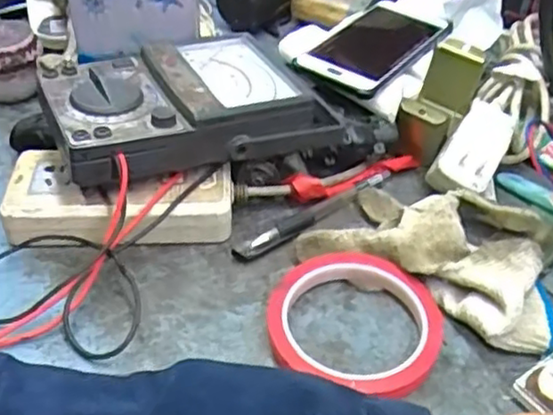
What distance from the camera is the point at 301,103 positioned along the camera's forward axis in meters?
0.460

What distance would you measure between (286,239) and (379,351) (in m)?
0.103

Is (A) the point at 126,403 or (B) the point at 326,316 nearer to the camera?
(A) the point at 126,403

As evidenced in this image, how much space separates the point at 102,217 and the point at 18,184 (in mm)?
67

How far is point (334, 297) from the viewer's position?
1.420ft

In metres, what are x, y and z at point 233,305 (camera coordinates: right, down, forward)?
(-0.026, 0.060, 0.425)

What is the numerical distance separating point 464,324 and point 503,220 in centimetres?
8.9

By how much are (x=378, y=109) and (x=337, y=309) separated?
8.08 inches

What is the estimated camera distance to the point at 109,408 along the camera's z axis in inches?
10.90

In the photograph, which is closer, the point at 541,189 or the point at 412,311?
the point at 412,311

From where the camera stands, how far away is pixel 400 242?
427mm

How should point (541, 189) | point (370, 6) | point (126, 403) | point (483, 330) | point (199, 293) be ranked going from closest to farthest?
point (126, 403), point (483, 330), point (199, 293), point (541, 189), point (370, 6)

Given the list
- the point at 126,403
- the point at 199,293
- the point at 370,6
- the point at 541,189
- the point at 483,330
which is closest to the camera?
the point at 126,403

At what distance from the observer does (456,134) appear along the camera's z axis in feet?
1.586

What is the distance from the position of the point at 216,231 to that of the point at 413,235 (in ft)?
0.412

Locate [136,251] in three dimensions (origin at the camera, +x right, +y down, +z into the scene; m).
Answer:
(-0.093, 0.029, 0.455)

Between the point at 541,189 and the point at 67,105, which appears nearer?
the point at 67,105

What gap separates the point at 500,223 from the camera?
0.465 metres

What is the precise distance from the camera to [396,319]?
420mm

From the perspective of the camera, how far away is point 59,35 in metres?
0.647

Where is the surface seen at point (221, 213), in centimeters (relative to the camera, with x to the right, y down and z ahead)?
(-3.6, 0.4, 44.7)

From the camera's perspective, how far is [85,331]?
40.5 cm

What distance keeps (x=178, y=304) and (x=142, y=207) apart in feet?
0.218
